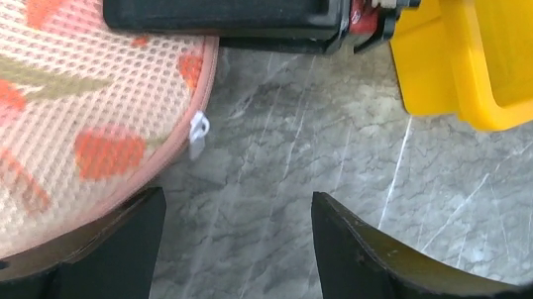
Q1. Tell me how much farther the gripper must advance to line up with the bag at (x=96, y=98).
A1. 1.6 centimeters

Q2. From the jaws, how far left or right is the bag at (x=96, y=98)?
A2. left: 4.7 centimeters

